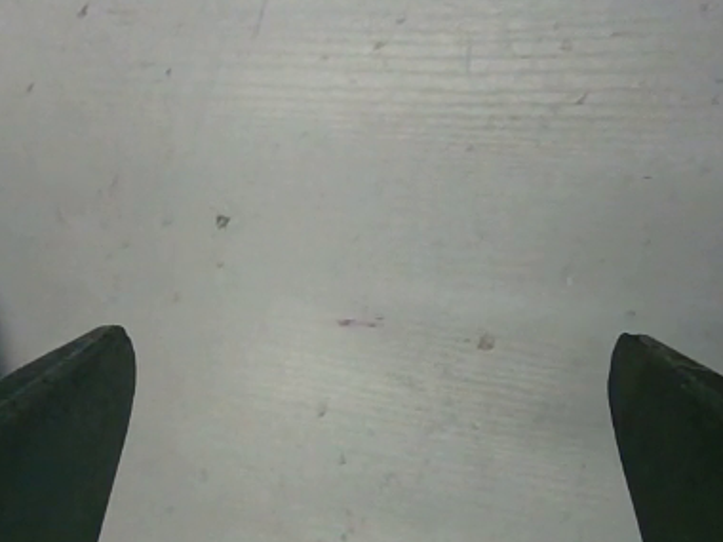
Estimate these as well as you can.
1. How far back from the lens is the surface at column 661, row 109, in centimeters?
about 22.9 centimeters
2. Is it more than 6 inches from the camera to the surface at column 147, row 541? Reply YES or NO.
YES
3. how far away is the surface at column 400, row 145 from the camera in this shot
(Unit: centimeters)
about 25.3 centimeters
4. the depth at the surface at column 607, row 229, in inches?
about 9.4 inches
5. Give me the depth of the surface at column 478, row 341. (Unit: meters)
about 0.253 meters
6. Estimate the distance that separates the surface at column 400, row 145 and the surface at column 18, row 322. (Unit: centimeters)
about 15.6 centimeters
